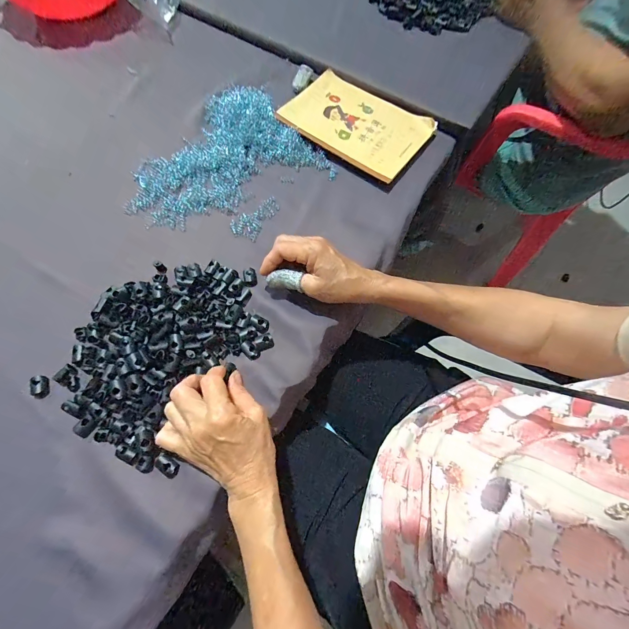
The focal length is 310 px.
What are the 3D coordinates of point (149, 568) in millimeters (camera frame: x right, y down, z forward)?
(-150, 230, 281)

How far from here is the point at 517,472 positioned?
0.745ft

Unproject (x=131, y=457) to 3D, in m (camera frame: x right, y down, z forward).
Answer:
(-0.181, 0.142, 0.307)

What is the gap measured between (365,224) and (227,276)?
0.664 feet

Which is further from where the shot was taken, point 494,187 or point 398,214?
point 494,187

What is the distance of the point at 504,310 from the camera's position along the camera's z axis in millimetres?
341

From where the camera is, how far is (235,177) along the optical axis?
17.39 inches

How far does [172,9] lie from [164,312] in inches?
24.49

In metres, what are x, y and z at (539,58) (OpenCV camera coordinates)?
(0.393, -0.448, 0.543)

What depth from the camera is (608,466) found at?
0.637 feet

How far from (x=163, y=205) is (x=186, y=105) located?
487 mm

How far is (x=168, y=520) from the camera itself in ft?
0.97

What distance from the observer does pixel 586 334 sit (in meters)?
0.31

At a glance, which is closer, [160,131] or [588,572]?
[588,572]

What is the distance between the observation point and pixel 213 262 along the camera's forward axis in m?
0.39

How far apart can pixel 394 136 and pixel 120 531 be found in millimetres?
592

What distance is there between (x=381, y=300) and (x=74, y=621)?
1.327 feet

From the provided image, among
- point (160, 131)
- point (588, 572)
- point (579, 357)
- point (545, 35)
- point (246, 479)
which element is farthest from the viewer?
point (160, 131)

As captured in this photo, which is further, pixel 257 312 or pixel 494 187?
pixel 494 187

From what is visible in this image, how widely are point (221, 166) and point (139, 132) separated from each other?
0.52m

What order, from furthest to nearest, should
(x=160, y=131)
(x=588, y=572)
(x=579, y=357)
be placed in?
(x=160, y=131)
(x=579, y=357)
(x=588, y=572)

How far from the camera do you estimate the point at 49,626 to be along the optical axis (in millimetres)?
262

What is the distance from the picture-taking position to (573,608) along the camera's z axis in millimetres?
152
